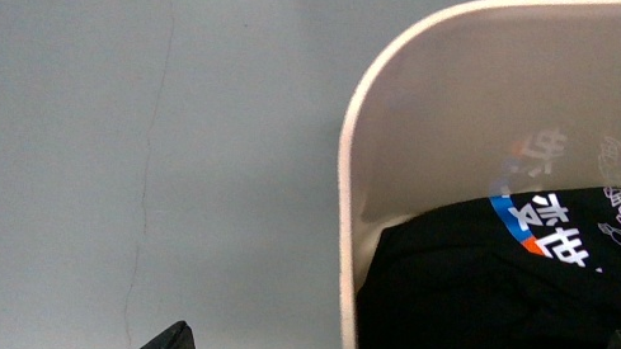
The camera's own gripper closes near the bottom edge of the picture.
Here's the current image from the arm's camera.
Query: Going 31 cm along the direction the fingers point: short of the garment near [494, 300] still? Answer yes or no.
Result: no
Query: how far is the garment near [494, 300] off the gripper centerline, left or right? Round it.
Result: It's 8 cm to the right.
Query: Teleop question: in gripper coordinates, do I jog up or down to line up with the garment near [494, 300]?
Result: Move down.
